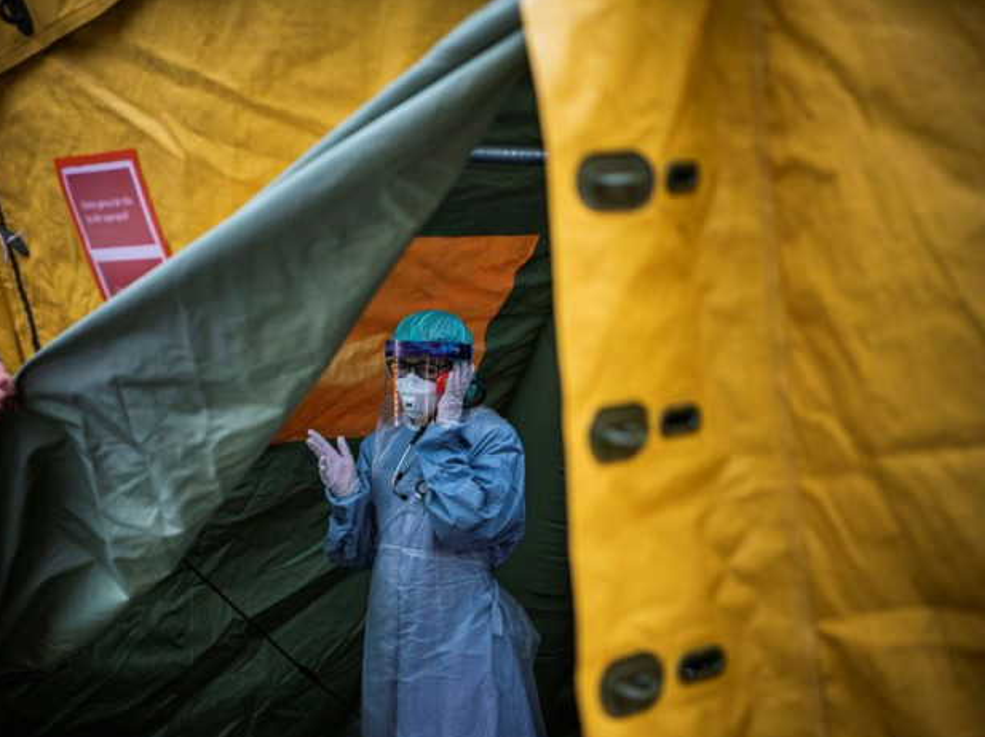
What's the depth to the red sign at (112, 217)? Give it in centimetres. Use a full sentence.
In camera coordinates, the red sign at (112, 217) has a depth of 249.2 centimetres.

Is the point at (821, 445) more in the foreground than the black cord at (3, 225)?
Yes.

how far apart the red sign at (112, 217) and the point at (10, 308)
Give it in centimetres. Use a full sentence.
A straight line from the red sign at (112, 217) to the point at (10, 308) would be 42.2 centimetres long.

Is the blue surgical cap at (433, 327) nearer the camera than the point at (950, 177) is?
No.

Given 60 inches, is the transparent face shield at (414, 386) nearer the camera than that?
No.

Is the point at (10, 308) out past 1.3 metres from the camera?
Yes.

